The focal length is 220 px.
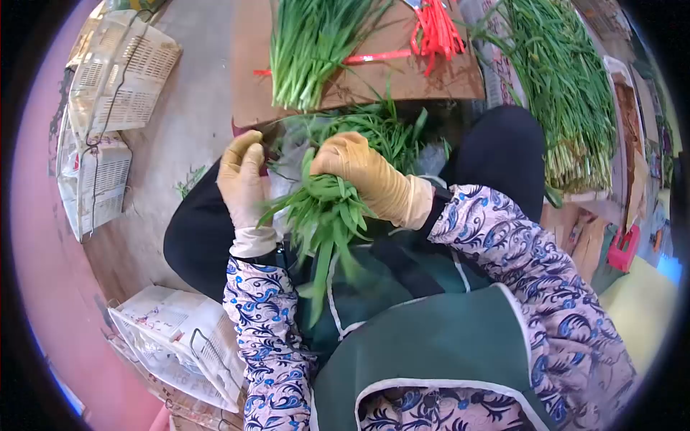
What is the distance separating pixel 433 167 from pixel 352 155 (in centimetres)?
37.3

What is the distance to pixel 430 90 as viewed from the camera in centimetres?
41.0

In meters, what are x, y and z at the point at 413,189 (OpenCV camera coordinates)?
(0.072, -0.021, 0.246)

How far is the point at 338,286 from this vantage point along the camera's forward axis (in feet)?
0.991

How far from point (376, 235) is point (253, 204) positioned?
233mm

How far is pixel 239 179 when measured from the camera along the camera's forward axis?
0.240m

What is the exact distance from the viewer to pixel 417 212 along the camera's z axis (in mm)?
246

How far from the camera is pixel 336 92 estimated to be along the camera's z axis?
413 mm

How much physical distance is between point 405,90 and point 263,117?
1.014ft

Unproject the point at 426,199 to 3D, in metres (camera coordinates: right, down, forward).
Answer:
(0.088, -0.010, 0.247)

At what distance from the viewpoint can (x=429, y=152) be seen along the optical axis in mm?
562

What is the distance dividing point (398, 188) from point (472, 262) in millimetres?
162

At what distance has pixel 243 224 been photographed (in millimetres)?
243

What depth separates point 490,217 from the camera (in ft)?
0.723

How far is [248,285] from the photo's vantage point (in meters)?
0.237

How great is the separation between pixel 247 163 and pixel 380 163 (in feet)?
0.521

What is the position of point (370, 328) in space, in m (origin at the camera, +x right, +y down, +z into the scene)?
(0.019, 0.119, 0.195)
